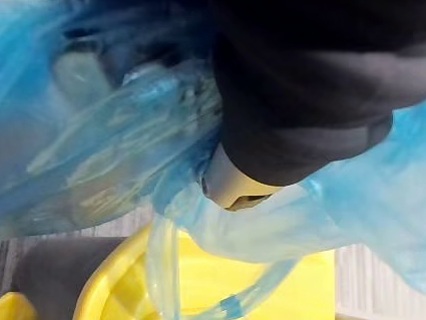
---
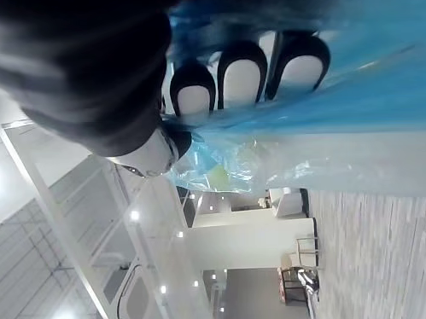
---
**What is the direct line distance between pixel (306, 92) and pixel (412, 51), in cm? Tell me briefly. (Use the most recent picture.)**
It comes to 5.1 cm.

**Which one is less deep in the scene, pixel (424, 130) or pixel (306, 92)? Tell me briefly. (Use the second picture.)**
It's pixel (306, 92).

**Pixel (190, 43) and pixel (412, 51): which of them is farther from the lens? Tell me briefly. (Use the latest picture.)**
I'd go with pixel (412, 51).

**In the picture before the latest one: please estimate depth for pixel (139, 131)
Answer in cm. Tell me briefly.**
10.2 cm.

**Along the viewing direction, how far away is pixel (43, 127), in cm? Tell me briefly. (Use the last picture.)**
That's 6.9 cm.

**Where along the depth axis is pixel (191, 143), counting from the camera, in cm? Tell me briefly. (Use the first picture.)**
It's roughly 10.9 cm from the lens.

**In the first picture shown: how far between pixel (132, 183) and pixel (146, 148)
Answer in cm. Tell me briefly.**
approx 2.4 cm

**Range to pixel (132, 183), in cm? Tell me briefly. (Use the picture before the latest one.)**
Around 12.5 cm.

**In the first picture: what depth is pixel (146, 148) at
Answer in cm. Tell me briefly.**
Estimated at 10.9 cm.

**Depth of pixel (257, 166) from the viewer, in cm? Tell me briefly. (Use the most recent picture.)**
The camera is 14.5 cm from pixel (257, 166).

